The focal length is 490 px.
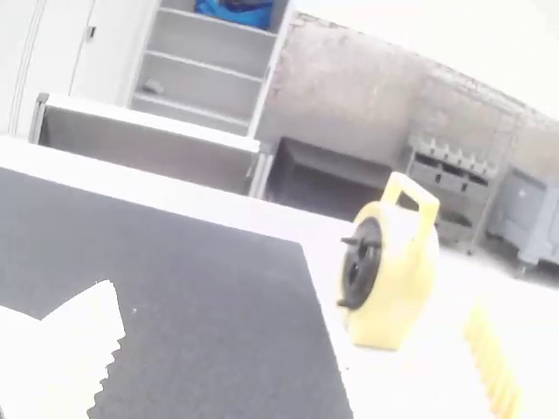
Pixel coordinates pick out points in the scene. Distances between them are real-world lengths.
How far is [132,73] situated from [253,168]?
7.264 feet

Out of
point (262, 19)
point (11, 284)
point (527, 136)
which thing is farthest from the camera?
point (527, 136)

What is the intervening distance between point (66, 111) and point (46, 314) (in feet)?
3.546

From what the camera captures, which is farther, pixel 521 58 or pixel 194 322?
pixel 521 58

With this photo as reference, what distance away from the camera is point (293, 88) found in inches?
149.96

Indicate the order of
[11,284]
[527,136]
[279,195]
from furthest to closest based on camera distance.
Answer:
1. [527,136]
2. [279,195]
3. [11,284]

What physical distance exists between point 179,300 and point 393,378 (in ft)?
0.961

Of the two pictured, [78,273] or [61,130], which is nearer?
[78,273]

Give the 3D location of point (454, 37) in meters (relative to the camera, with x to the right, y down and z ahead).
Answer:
(1.486, -1.591, 3.735)

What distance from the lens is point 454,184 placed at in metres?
3.928

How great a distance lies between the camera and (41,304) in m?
0.476

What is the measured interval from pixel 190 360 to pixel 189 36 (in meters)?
3.396

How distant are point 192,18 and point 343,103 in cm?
143.1

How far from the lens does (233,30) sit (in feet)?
11.305

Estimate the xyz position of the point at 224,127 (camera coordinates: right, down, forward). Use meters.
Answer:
(-0.474, -0.703, 3.647)

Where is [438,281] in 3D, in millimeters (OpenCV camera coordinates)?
(333, 137, 1000)

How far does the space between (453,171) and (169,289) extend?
3.773 m

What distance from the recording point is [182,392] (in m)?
0.431

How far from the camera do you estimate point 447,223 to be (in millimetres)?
4041

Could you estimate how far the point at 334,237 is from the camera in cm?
105.5

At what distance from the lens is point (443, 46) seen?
12.324 feet

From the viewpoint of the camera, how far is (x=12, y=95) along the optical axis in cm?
315.9

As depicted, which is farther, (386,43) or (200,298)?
(386,43)
